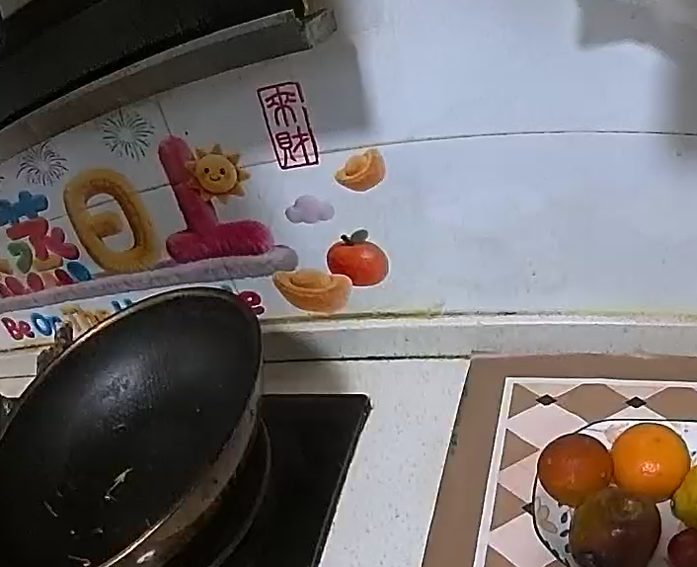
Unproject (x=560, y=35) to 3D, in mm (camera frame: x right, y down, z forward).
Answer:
(139, -190, 404)

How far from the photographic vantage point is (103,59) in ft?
1.41

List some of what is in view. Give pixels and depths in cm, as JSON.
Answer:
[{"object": "black wok", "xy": [116, 445], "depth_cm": 55.8}, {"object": "white oval plate", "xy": [553, 534], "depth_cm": 39.1}, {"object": "dark brown fruit", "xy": [615, 534], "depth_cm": 33.7}]

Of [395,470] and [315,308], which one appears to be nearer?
[395,470]

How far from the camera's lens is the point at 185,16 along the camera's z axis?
0.39 meters

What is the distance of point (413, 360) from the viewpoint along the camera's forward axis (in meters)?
0.63

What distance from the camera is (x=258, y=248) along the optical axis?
0.62 m

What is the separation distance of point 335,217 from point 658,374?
1.115 feet

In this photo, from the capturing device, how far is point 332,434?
22.45 inches

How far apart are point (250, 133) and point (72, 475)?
355 millimetres

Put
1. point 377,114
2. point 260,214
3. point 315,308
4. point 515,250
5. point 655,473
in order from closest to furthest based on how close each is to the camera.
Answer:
point 655,473 < point 377,114 < point 515,250 < point 260,214 < point 315,308

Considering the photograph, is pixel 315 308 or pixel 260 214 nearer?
pixel 260 214

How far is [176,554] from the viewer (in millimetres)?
412

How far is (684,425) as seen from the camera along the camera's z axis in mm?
429

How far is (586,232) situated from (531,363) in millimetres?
148

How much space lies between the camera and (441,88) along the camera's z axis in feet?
1.52

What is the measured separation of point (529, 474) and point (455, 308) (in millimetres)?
189

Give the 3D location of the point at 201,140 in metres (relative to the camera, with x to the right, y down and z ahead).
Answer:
(-0.143, -0.139, 0.559)
